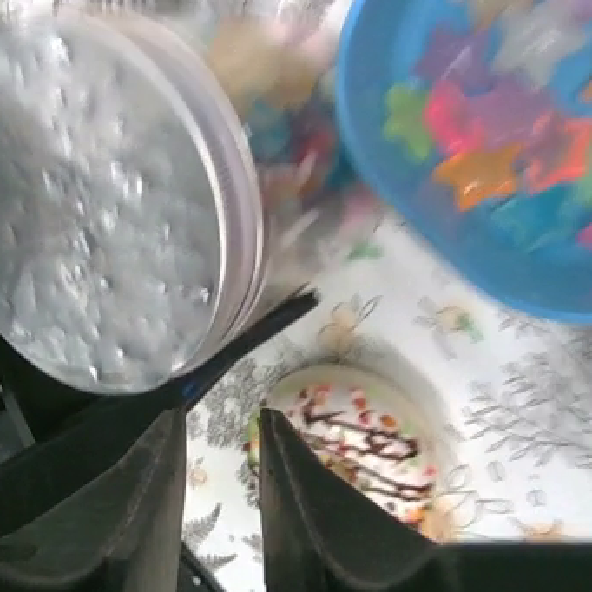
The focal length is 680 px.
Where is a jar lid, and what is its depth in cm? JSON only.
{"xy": [91, 165], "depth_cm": 14.1}
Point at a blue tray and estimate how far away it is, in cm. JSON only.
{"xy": [561, 282], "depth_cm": 17.9}
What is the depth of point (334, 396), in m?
0.225
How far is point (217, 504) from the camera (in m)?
0.310
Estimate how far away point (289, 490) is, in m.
0.097
